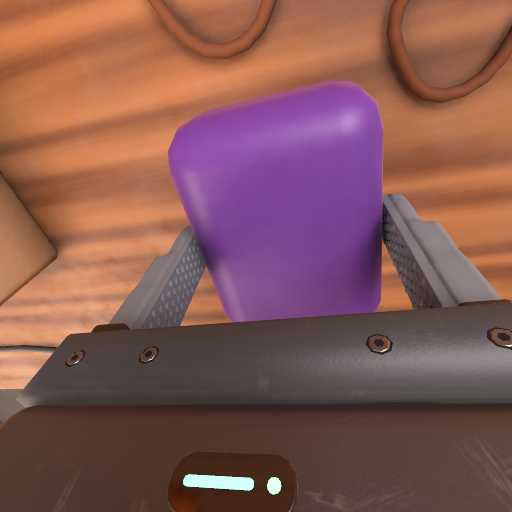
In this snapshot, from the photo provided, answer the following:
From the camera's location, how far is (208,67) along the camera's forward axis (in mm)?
191

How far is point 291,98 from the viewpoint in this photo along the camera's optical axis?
0.349 feet

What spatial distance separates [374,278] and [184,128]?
10.7cm

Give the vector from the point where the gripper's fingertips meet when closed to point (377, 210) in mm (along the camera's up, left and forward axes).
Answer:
(4, -34, -31)

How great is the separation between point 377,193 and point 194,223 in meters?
0.079

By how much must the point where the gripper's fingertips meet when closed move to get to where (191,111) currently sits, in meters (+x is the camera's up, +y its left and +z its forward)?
(0.089, 0.062, 0.056)

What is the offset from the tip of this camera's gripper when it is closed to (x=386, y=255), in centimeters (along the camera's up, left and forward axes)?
(-1.4, -9.9, 10.5)

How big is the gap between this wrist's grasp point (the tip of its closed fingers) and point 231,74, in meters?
0.117

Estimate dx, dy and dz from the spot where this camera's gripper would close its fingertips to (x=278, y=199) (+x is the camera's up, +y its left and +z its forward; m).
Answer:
(0.008, 0.007, -0.036)

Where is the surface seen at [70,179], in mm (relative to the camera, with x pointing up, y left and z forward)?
(66, 160, 250)

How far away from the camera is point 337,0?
165 millimetres

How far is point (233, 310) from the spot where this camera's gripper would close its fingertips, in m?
0.053

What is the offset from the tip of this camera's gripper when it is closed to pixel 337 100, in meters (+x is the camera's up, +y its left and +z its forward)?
(0.039, -0.012, -0.052)

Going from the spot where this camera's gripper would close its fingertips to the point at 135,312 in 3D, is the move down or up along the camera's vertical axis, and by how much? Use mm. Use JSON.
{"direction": "down", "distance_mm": 35}

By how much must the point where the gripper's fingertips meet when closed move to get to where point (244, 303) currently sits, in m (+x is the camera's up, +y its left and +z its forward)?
(-0.039, 0.022, -0.001)

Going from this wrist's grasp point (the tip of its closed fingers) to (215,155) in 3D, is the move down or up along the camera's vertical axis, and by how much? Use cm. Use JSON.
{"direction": "up", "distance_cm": 2.3}

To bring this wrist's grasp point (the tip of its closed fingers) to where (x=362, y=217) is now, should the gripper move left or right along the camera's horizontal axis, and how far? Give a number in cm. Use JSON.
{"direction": "right", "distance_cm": 2.7}

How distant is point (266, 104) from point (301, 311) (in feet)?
0.315

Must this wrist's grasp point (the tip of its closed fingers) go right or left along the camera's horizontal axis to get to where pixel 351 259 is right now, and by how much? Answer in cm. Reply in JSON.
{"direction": "right", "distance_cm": 2.6}

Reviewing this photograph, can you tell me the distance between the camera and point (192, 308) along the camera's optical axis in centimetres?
32.4
